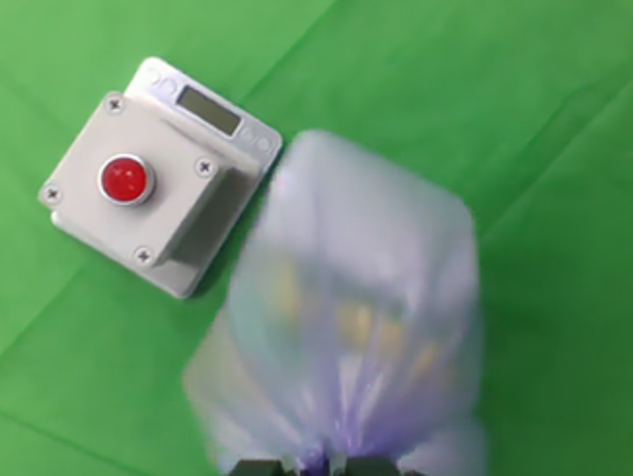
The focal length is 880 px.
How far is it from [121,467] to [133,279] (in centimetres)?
12.5

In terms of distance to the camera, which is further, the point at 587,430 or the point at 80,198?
the point at 587,430

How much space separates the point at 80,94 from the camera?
1.911 ft

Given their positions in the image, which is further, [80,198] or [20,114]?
[20,114]

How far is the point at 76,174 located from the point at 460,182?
24.7 cm

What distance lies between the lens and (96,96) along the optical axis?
582 mm

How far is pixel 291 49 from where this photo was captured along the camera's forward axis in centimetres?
57.9

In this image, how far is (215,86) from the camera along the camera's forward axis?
581 millimetres

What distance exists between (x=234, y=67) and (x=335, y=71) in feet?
0.220

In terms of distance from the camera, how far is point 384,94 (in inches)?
22.82

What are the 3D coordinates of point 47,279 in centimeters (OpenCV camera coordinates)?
(-17.8, 2.8, 58.8)

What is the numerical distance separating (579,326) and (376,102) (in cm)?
20.1

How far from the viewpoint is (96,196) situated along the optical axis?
48.3cm

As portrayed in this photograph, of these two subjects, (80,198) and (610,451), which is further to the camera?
(610,451)

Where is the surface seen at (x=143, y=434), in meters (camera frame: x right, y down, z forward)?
(-0.116, 0.131, 0.592)

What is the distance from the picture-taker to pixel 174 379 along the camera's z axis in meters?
0.591

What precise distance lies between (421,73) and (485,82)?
1.69 inches

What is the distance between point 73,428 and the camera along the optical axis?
0.592 metres

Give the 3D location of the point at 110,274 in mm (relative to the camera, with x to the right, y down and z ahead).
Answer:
(-137, 24, 587)

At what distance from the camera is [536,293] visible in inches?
23.03

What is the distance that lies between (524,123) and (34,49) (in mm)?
327
